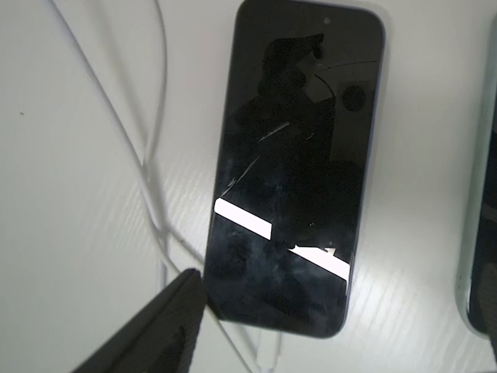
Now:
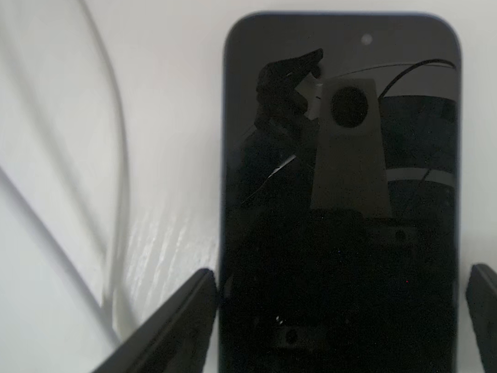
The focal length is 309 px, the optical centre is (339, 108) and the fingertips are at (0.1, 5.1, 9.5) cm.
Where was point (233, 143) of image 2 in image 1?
[237, 103]
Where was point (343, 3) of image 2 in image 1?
out of view
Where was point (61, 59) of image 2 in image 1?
[130, 8]
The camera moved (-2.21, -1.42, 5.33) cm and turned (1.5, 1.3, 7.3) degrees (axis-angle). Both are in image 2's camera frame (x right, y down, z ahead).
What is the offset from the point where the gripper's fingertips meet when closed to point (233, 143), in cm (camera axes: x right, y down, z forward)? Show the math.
Match in image 1: (237, 103)
Lens distortion: small, but non-square pixels can throw off triangulation
Estimated depth ≈ 9.5 cm
Right of the camera = (x − centre x) × depth / focal length = (233 − 339) × 9.5 / 309 = -3.3 cm
Down from the camera = (y − centre y) × depth / focal length = (143 − 108) × 9.5 / 309 = 1.1 cm
From the fingertips = (right, down, depth) − fingertips = (-3.3, 1.1, 9.5) − (0.1, 5.1, 9.5) = (-3.4, -4.0, 0.0) cm
If I closed now, would that point be between the fingertips? no
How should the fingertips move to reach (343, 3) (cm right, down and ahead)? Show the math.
Match in image 1: out of view, so can't triangulate
Estimated depth ≈ 10.5 cm
Right of the camera ≈ 0.1 cm
Down from the camera ≈ -3.3 cm
From the fingertips = (right, down, depth) − fingertips = (0.1, -3.3, 10.5) − (0.1, 5.1, 9.5) = (0.0, -8.4, 1.0) cm
If I closed now, would that point be between the fingertips? no
